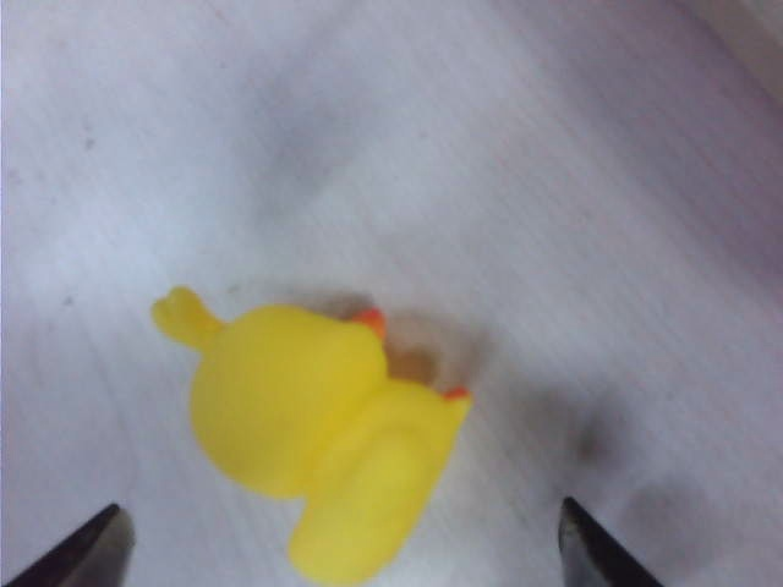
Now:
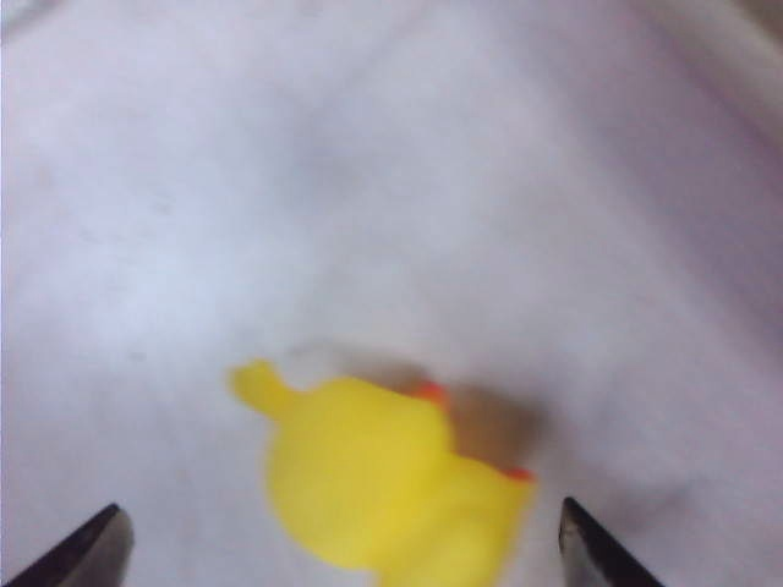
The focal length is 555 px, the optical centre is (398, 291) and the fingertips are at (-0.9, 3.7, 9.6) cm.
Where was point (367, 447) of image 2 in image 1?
[290, 370]
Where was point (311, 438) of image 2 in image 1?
[233, 365]
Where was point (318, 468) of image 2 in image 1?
[240, 395]
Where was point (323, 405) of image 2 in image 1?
[247, 330]
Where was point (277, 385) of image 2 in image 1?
[203, 315]
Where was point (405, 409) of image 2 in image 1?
[332, 331]
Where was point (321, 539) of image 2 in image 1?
[244, 467]
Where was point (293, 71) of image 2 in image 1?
out of view
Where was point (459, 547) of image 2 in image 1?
[389, 469]
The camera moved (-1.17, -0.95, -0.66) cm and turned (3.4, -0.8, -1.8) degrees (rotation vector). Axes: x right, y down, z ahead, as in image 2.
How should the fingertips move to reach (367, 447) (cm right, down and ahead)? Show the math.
Match in image 1: (290, 370)
Lens distortion: small
With the camera's turn undone = (290, 370) rotated by (-3.4, 0.8, 1.8) degrees = (294, 400)
Shift in x = 294 - 367 = -73 px
Pixels from centre = 294 - 398 = -104 px
Depth = (focal length * move right - pixels from centre * move ahead) / shift = (555 * (-1.17) - (-104) * (-0.66)) / (-73) = (-649.35 - 68.64) / (-73) = -717.99 / (-73) = 9.8 cm
Right of the camera = (x - centre x) * depth / focal length = (367 - 398) * 9.8 / 555 = -0.5 cm
Down from the camera = (y - centre y) * depth / focal length = (447 - 291) * 9.8 / 555 = 2.8 cm
From the fingertips = (right, down, depth) - fingertips = (-0.5, 2.8, 9.8) - (-0.9, 3.7, 9.6) = (0.4, -0.9, 0.2) cm
Is that point where the fingertips would close? maybe
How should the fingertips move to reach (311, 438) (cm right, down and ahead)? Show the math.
Match in image 1: (233, 365)
Lens distortion: small
With the camera's turn undone = (233, 365) rotated by (-3.4, 0.8, 1.8) degrees = (237, 393)
Shift in x = 237 - 311 = -74 px
Pixels from centre = 237 - 398 = -161 px
Depth = (focal length * move right - pixels from centre * move ahead) / shift = (555 * (-1.17) - (-161) * (-0.66)) / (-74) = (-649.35 - 106.26) / (-74) = -755.61 / (-74) = 10.2 cm
Right of the camera = (x - centre x) * depth / focal length = (311 - 398) * 10.2 / 555 = -1.6 cm
Down from the camera = (y - centre y) * depth / focal length = (438 - 291) * 10.2 / 555 = 2.7 cm
From the fingertips = (right, down, depth) - fingertips = (-1.6, 2.7, 10.2) - (-0.9, 3.7, 9.6) = (-0.7, -1.0, 0.6) cm
Is that point where the fingertips would close? maybe
